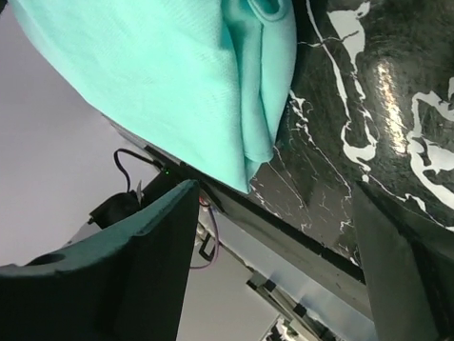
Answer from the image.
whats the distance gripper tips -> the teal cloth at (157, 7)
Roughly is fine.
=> The gap from the gripper tips to the teal cloth at (157, 7) is around 8 cm.
